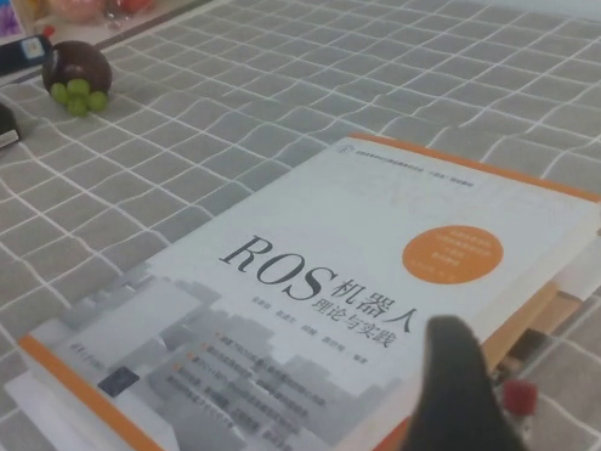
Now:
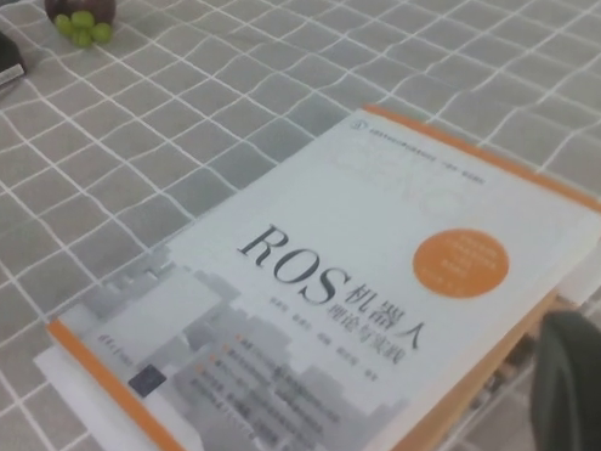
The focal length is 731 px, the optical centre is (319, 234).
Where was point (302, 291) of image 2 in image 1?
[286, 289]
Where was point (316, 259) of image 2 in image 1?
[301, 261]
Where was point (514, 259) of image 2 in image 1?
[507, 247]
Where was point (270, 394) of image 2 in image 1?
[250, 384]
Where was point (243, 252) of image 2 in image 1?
[225, 260]
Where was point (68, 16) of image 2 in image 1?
[64, 84]
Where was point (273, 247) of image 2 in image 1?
[257, 254]
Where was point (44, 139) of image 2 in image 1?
[33, 192]
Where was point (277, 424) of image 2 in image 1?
[258, 412]
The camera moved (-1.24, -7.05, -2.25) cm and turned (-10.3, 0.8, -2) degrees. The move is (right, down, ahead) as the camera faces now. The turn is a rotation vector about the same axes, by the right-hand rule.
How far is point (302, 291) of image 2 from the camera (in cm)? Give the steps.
Match in image 1: (286, 289)
Lens distortion: small
With the camera's turn undone = (286, 289) rotated by (10.3, -0.8, 2) degrees = (276, 156)
Shift in y = 156 - 291 = -135 px
Pixels from centre = 156 - 234 = -78 px
Depth = (focal length * move down - pixels from centre * move ahead) / shift = (731 * (-7.05) - (-78) * (-2.25)) / (-135) = (-5153.55 - 175.5) / (-135) = -5329.05 / (-135) = 39.5 cm
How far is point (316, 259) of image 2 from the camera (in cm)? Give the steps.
Match in image 1: (301, 261)
Lens distortion: small
With the camera's turn undone = (301, 261) rotated by (10.3, -0.8, 2) degrees = (292, 128)
Shift in y = 128 - 259 = -131 px
Pixels from centre = 128 - 234 = -106 px
Depth = (focal length * move down - pixels from centre * move ahead) / shift = (731 * (-7.05) - (-106) * (-2.25)) / (-131) = (-5153.55 - 238.5) / (-131) = -5392.05 / (-131) = 41.2 cm
